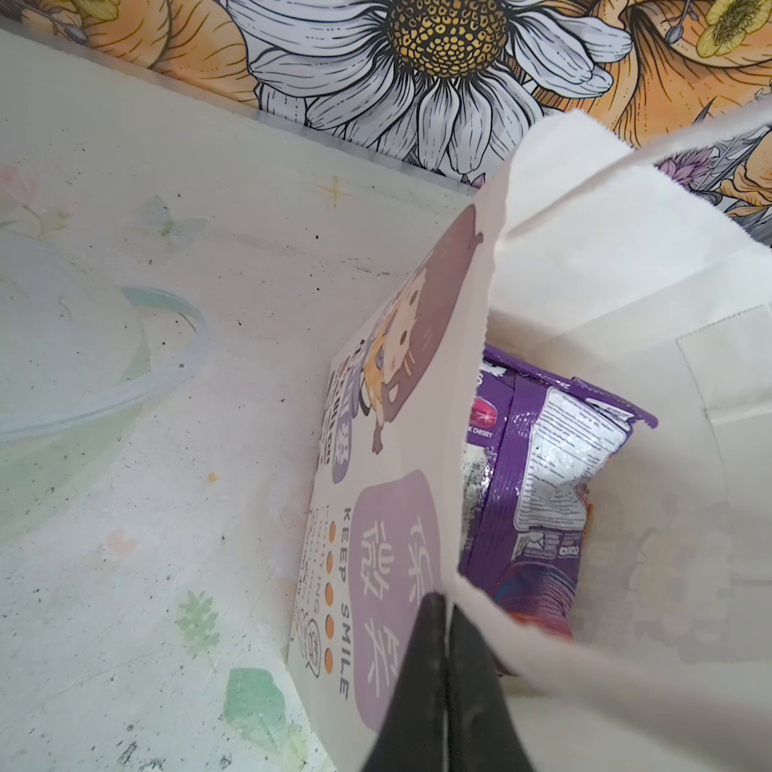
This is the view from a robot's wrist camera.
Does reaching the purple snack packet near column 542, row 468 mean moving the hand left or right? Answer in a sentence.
Horizontally, the purple snack packet near column 542, row 468 is offset from the gripper to the right.
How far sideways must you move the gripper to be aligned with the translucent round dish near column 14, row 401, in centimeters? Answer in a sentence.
Lining my fingers up with the translucent round dish near column 14, row 401 takes a sideways move of 26.1 centimeters to the left.
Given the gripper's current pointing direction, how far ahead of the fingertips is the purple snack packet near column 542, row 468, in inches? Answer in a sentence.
The forward offset of the purple snack packet near column 542, row 468 from the gripper's fingertips along the approach axis is 3.6 inches.
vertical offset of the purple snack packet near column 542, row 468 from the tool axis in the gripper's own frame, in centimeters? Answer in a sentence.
The TCP, moving up or down in the end effector's frame to center on the purple snack packet near column 542, row 468, needs to go 3.4 centimeters down.
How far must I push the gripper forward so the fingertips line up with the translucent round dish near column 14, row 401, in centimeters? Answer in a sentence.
Along where the gripper points, the separation between its tips and the translucent round dish near column 14, row 401 is 17.0 centimeters.
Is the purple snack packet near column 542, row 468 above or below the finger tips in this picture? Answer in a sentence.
The purple snack packet near column 542, row 468 appears above the finger tips in the picture.
